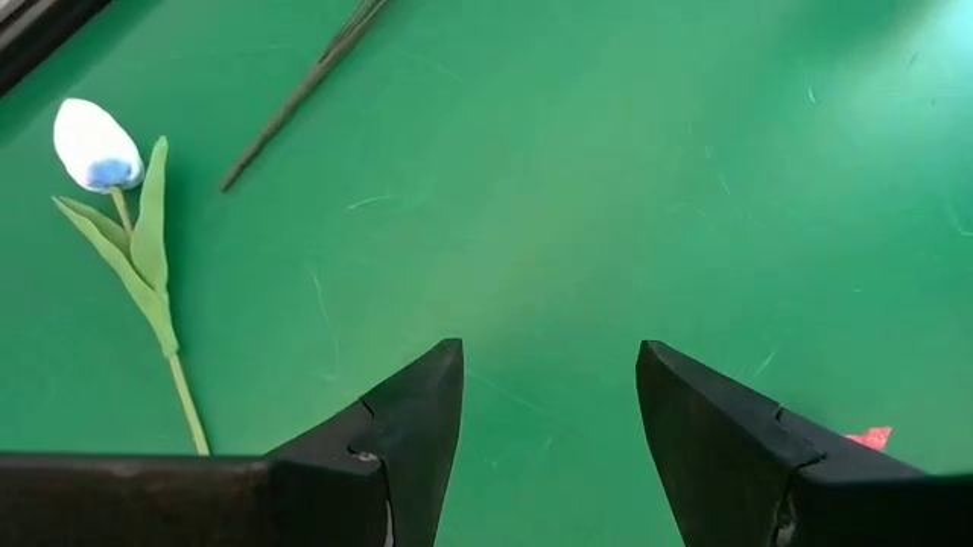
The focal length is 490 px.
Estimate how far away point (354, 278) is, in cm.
26.0
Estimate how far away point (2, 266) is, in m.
0.254
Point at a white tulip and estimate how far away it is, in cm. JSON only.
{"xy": [96, 149], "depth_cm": 25.3}
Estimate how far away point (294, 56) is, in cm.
28.0
